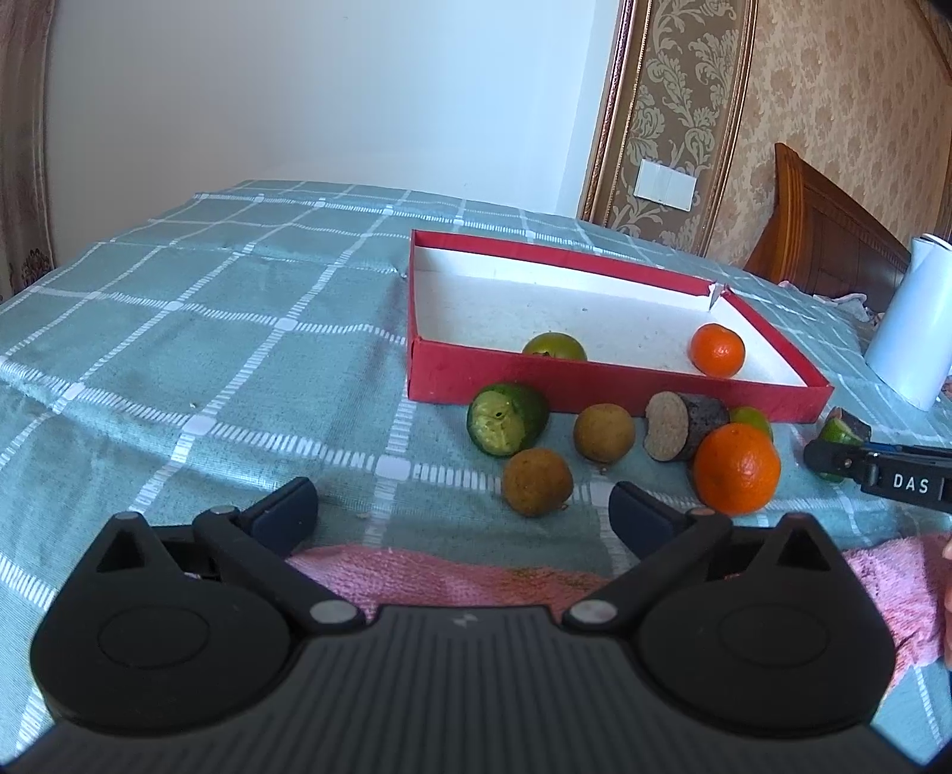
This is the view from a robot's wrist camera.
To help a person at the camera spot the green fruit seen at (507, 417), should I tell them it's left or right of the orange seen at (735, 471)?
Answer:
Left.
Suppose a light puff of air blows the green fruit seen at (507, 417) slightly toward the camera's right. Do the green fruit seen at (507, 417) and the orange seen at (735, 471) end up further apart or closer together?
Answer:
Closer together.
